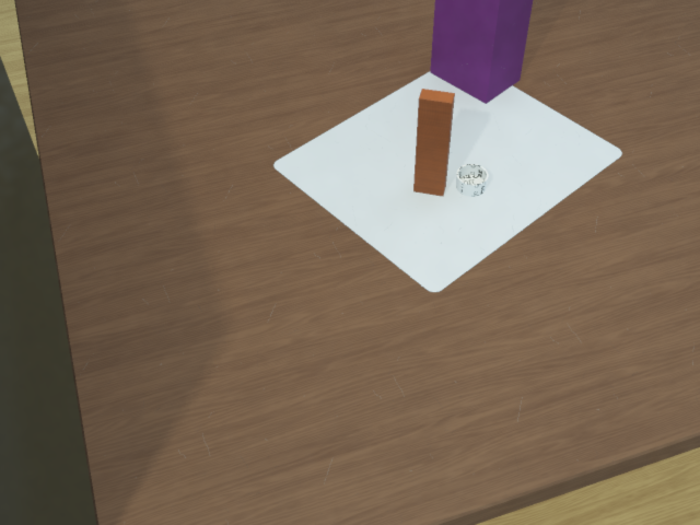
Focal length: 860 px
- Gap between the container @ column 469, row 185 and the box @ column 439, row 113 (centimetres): 1.0
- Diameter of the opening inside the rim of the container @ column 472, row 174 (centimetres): 3.1
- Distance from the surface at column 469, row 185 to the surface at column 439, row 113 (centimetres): 10.4
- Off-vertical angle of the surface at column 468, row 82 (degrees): 0
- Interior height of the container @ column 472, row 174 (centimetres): 1.4
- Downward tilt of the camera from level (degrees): 49
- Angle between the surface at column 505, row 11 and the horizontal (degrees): 90
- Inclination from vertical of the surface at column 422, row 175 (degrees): 0
